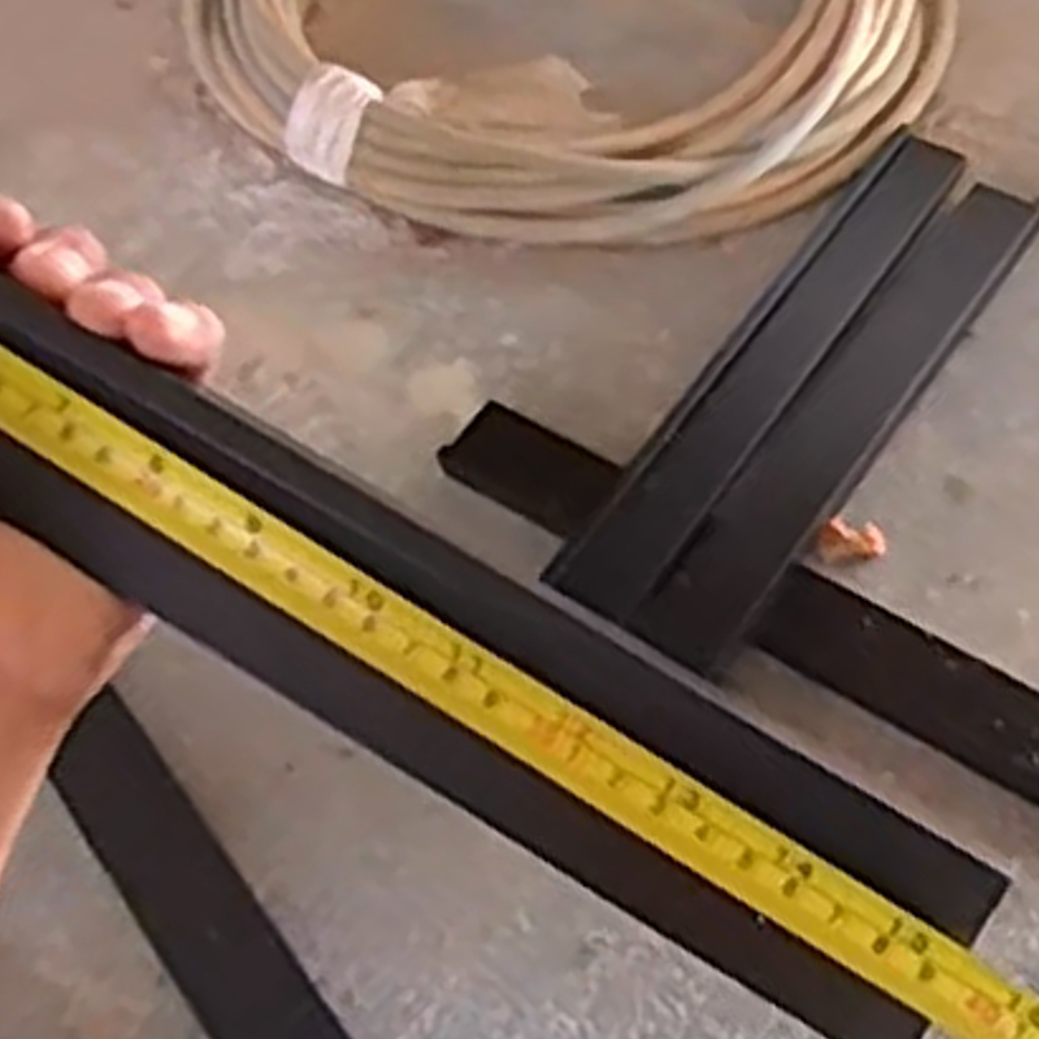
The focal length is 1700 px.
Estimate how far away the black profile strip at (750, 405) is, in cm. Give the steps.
Endpoints: (923, 144), (579, 602)
Real span ≈ 31.0 cm
Span in the image = √((923 - 579)² + (602 - 144)²) = 573 px
Depth = focal length × real span / span in the image = 1700 × 31.0 / 573 = 92.0 cm
